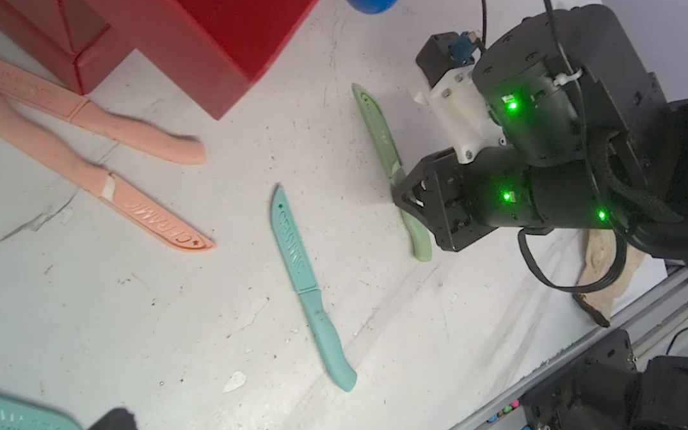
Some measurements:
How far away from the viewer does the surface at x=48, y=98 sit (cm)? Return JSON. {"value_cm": 29.1}
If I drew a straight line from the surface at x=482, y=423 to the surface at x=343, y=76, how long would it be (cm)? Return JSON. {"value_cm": 36.1}
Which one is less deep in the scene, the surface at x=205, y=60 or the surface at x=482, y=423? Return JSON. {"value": "surface at x=205, y=60"}
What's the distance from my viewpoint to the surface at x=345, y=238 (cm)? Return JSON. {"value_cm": 39.1}
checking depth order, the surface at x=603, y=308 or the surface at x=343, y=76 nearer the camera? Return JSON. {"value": "surface at x=343, y=76"}
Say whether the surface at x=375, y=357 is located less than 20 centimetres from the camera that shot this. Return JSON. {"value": false}
